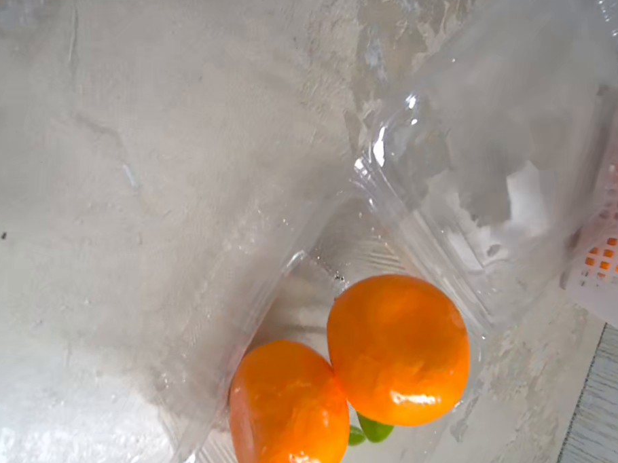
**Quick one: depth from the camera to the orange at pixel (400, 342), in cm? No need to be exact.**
18 centimeters or so.

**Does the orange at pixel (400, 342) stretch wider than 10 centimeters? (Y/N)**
N.

